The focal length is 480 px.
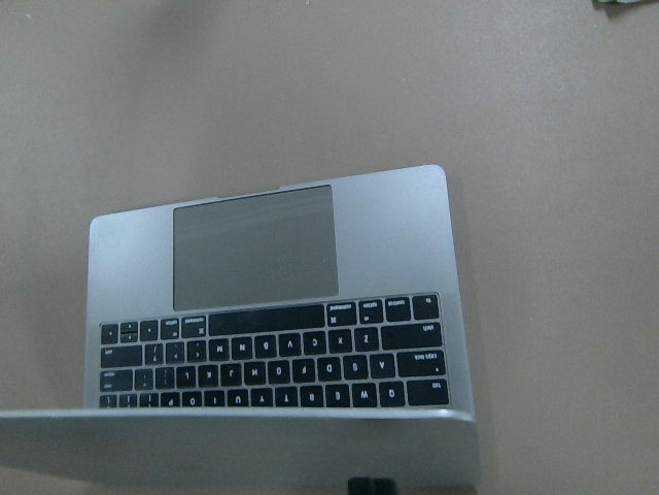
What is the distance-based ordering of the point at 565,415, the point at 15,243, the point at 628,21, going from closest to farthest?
the point at 565,415, the point at 628,21, the point at 15,243

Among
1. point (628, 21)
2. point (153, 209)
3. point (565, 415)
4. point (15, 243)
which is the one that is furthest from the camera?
point (15, 243)

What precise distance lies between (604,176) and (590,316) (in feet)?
0.31

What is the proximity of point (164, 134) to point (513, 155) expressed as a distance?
29.0 centimetres

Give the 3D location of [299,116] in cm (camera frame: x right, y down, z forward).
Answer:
(-2.6, -10.6, 38.8)

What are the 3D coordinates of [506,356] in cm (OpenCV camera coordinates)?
(11.7, 7.3, 31.7)

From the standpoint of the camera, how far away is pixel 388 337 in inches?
13.03

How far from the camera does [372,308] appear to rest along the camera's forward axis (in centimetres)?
33.7

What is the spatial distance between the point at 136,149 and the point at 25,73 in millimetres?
168

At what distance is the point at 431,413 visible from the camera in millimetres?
157

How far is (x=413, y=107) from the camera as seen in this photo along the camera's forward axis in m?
0.36

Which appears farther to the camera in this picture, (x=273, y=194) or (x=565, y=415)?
(x=273, y=194)

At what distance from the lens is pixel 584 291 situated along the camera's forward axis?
31.1 cm

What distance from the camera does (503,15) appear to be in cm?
35.7

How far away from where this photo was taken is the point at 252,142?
1.295 ft

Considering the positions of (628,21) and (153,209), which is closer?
(628,21)

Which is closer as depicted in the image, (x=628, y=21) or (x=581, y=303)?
(x=581, y=303)

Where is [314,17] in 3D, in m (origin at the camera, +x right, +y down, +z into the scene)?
(-0.014, -0.192, 0.400)

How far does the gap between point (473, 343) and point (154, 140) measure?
0.31 m

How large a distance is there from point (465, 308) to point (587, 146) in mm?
138

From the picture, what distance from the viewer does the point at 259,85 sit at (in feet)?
1.32

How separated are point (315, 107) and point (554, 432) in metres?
0.29

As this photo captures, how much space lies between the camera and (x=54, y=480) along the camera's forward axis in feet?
1.28
